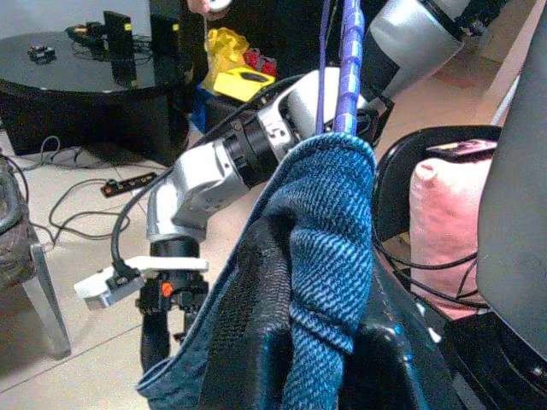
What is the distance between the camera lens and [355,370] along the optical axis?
60 millimetres

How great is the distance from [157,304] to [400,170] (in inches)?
19.34

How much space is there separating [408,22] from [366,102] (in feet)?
0.205

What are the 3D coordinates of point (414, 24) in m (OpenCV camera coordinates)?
(0.099, -0.131, 0.248)

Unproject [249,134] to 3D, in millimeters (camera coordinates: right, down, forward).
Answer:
(-25, -66, 319)

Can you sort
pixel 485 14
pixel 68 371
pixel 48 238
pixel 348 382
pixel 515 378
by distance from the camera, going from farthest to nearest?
pixel 48 238 → pixel 68 371 → pixel 515 378 → pixel 485 14 → pixel 348 382

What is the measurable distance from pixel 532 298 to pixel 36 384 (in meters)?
1.054

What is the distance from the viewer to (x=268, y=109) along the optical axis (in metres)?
0.316

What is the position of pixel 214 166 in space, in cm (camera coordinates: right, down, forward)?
(-5.8, -3.6, 32.3)

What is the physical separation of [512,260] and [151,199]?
322 millimetres

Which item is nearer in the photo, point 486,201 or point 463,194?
point 486,201

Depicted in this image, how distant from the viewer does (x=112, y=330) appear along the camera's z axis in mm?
975

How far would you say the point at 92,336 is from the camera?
3.134ft

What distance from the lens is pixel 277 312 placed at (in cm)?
6.1

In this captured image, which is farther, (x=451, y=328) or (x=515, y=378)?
(x=451, y=328)

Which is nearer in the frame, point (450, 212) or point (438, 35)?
point (438, 35)

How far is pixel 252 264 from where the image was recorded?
7.2 cm

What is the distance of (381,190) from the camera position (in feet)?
2.044

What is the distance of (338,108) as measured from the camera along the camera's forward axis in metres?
0.077

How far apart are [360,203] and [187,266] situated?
0.294 metres

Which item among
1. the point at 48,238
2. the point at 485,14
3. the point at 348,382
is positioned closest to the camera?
the point at 348,382

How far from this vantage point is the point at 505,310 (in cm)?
27.4

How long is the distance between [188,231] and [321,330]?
0.315 metres
